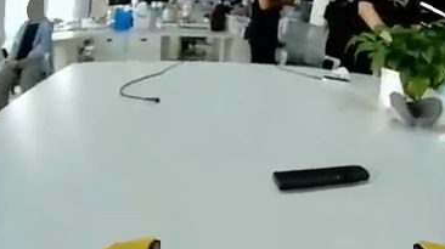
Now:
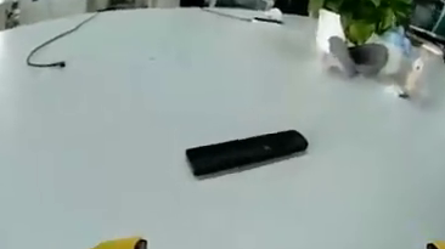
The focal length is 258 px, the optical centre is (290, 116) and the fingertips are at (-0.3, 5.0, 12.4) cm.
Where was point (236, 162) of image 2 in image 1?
[312, 183]
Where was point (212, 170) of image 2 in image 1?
[295, 187]
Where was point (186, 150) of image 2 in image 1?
[273, 172]
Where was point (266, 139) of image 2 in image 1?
[336, 170]
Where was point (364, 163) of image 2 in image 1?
[416, 192]
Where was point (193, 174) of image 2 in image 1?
[279, 189]
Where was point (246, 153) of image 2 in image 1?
[319, 179]
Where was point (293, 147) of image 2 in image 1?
[357, 177]
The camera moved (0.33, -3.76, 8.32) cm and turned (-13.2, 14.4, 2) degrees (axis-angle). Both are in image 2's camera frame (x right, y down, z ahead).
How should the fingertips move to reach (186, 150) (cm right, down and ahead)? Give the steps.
Same point in image 1: (273, 172)
Lens distortion: small
Without the rotation = (273, 172) rotated by (13.2, -14.4, -2) degrees = (207, 114)
Disparity in y = 114 - 150 = -36 px
Pixels from centre = 114 - 116 = -2 px
Depth = (focal length * move down - pixels from centre * move ahead) / disparity = (258 * (-3.76) - (-2) * 8.32) / (-36) = (-970.08 - (-16.64)) / (-36) = -953.44 / (-36) = 26.5 cm
Right of the camera: about -11.4 cm
Down from the camera: about 3.7 cm
Offset = (right, down, depth) - fingertips = (-11.4, 3.7, 26.5) - (-0.3, 5.0, 12.4) = (-11.1, -1.3, 14.1) cm
Is that point where the fingertips would close? no
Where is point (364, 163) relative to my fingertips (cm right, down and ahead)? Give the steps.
Same point in image 1: (416, 192)
Lens distortion: too large to triangulate
Estimated depth: about 34.5 cm
Right of the camera: about 10.3 cm
Down from the camera: about 6.6 cm
Offset = (right, down, depth) - fingertips = (10.3, 6.6, 34.5) - (-0.3, 5.0, 12.4) = (10.6, 1.6, 22.1) cm
Is that point where the fingertips would close? no
